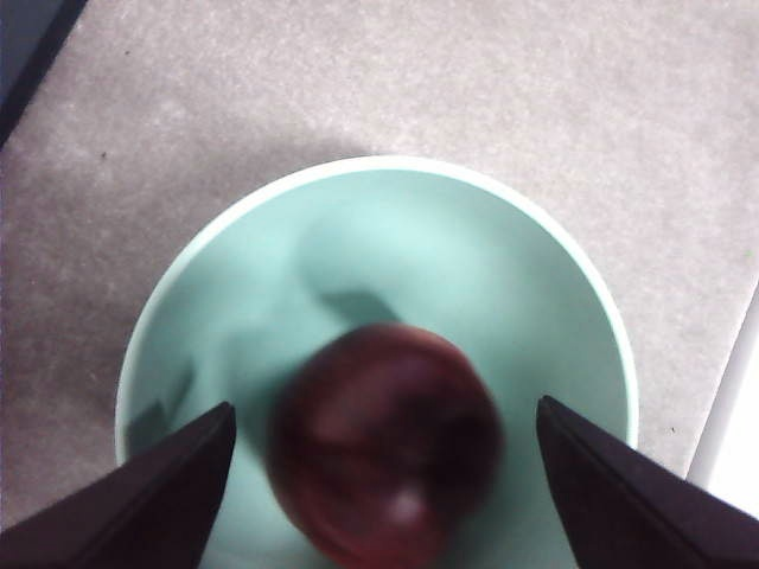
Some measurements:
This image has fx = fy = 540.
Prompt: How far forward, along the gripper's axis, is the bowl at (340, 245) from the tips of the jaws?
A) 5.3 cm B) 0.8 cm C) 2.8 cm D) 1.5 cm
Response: A

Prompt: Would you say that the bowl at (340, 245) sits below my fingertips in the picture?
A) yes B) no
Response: B

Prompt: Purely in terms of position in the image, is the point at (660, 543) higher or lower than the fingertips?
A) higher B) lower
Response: B

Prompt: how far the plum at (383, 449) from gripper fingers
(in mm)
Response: 8 mm

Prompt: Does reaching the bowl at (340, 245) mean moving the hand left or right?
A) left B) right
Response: A

